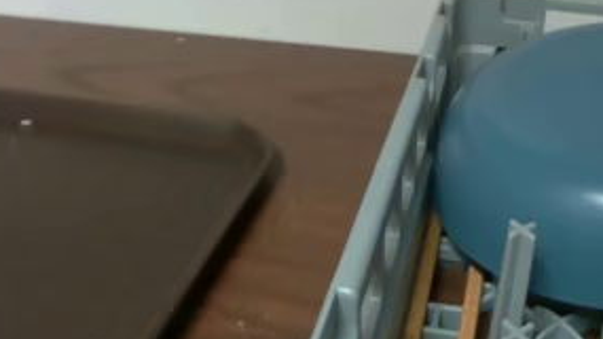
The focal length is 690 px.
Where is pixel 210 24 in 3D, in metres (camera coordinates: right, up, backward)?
(-0.080, 0.134, -0.657)

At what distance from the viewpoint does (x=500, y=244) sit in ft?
0.949

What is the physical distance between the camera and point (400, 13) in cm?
60.0

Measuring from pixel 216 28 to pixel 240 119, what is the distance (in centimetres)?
18.0

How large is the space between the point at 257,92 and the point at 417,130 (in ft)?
0.864

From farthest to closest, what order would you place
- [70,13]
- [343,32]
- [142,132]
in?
[70,13] > [343,32] > [142,132]

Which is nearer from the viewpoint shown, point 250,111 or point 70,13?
point 250,111

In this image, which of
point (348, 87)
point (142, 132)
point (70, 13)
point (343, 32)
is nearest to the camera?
point (142, 132)

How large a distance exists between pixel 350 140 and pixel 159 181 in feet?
0.424

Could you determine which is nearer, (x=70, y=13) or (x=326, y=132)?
(x=326, y=132)

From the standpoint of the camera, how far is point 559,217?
263 millimetres

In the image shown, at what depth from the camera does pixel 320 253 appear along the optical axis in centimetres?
38.6

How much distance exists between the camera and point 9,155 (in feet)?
1.573

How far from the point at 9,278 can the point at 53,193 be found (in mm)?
74

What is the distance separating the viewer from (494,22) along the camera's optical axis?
1.527ft

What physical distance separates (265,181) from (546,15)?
0.224m

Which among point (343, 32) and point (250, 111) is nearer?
point (250, 111)

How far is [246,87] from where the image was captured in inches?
22.28

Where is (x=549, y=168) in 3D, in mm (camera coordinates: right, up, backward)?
(102, 0, -270)

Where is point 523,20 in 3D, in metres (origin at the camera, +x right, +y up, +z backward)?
(0.155, 0.105, -0.459)

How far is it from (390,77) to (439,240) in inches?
9.79

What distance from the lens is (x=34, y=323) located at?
34.9 cm

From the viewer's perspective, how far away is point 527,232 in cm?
24.5
